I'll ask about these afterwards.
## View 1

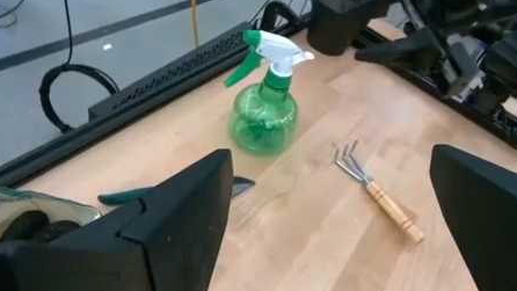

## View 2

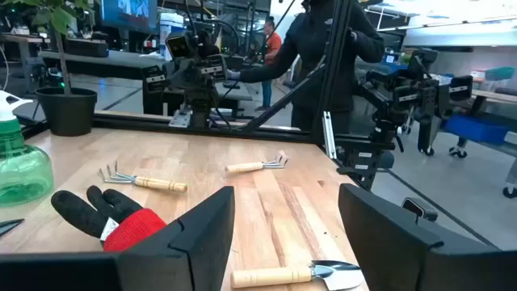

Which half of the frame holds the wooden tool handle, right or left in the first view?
right
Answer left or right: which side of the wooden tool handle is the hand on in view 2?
right
